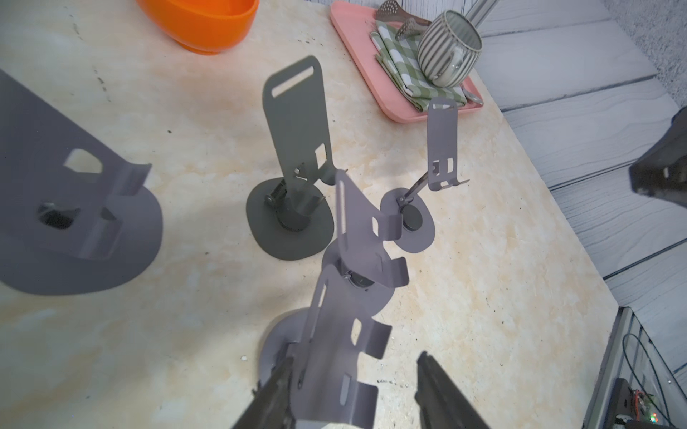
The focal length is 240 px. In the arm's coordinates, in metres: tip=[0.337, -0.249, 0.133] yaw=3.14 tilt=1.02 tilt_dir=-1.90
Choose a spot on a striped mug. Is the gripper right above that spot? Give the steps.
Striped mug: at (449, 49)
Going straight down, the gripper lands at: (282, 360)
Error right in the image ≈ 0.186 m
Error up in the image ≈ 0.401 m
Image right, in the arm's axes = (cos(yaw), sin(yaw)) = (cos(3.14), sin(3.14)) = (-1.000, 0.002)
Image up, in the arm's axes = (-sin(yaw), cos(yaw)) = (-0.002, -1.000)
Move = error right · image right + error up · image up = 0.186 · (-1.000, 0.002) + 0.401 · (-0.002, -1.000) = (-0.187, -0.401) m
Goal = tip + move = (0.337, -0.249) + (-0.187, -0.401) = (0.150, -0.650) m
Length of the move = √((-0.187)² + (-0.401)²) = 0.442 m
Lined up (within 0.02 m)? 0.442 ≥ 0.02, so no
